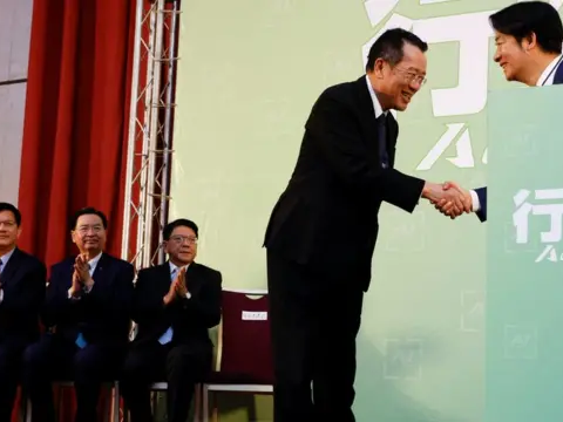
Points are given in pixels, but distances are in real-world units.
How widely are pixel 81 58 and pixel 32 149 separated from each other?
543 mm

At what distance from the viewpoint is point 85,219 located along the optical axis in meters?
3.90

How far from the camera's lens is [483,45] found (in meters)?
3.67

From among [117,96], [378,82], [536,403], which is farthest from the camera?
[117,96]

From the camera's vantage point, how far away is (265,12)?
419 centimetres

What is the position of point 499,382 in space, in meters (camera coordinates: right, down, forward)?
(0.37, 0.30, 1.59)

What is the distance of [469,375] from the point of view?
359cm

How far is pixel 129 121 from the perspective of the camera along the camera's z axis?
4.33m

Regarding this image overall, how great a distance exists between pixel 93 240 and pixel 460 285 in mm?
1527

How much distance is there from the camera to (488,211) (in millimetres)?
1636

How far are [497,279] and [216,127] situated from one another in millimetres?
2773

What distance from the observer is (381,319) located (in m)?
3.80

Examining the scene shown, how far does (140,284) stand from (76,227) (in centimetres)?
36

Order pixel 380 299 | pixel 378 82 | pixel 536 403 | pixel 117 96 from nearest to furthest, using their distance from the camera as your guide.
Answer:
pixel 536 403 → pixel 378 82 → pixel 380 299 → pixel 117 96

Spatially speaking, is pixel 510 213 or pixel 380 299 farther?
pixel 380 299

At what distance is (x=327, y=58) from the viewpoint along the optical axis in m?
4.02

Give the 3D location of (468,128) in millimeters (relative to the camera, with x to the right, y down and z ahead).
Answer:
(742, -328, 3670)

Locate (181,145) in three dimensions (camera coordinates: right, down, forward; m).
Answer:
(-0.47, -0.30, 4.31)

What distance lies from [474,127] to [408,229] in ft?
1.60

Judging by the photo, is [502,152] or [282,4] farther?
[282,4]

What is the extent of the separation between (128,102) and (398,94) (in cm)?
254

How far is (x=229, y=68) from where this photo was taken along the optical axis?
4.26 metres

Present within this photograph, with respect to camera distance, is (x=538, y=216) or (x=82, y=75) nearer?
(x=538, y=216)
